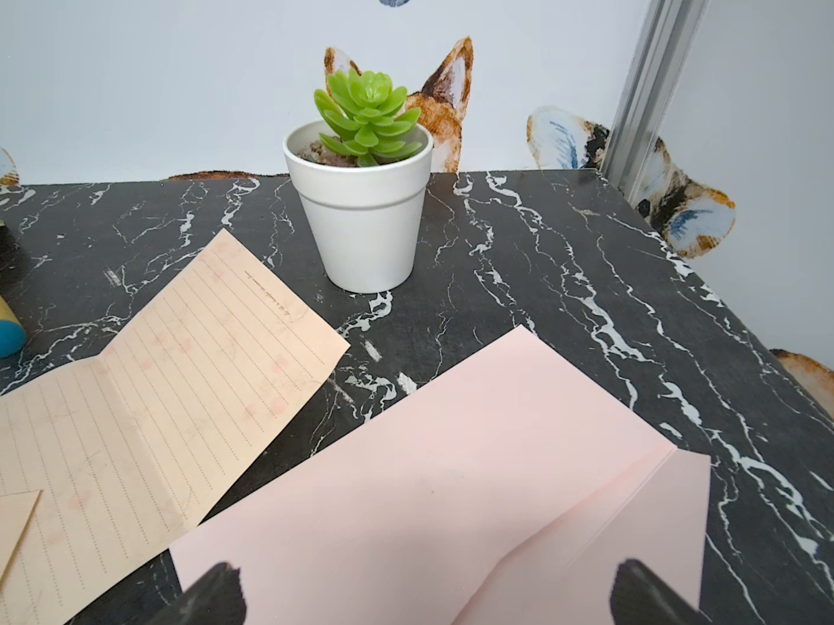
Q: side-to-side offset of the lined peach letter sheet near 134,433 from fingertips
In centimeters, please.
A: 15.1 centimeters left
